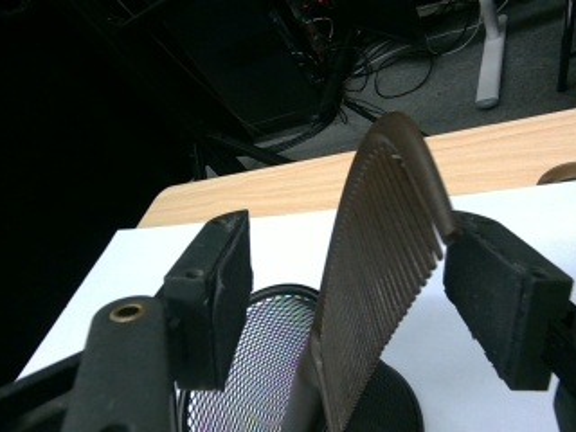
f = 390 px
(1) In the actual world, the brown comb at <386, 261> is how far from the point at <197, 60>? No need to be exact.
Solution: roughly 63in
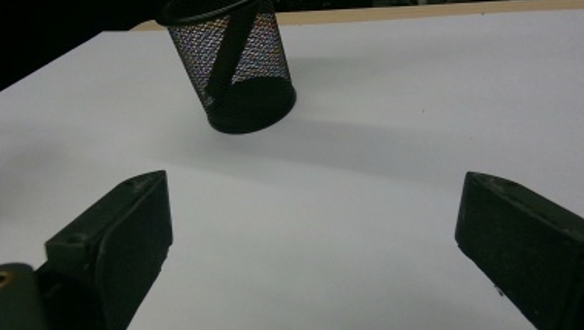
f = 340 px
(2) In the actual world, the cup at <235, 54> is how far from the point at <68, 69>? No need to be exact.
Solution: roughly 15in
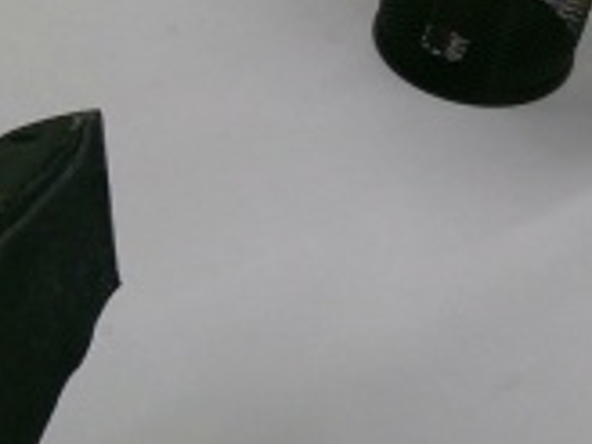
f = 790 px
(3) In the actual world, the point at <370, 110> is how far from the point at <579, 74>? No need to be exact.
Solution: roughly 4in
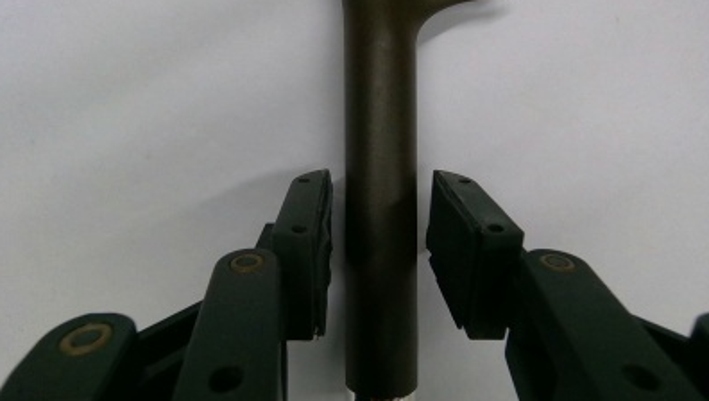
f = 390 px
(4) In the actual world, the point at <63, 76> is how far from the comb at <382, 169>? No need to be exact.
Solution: roughly 4in
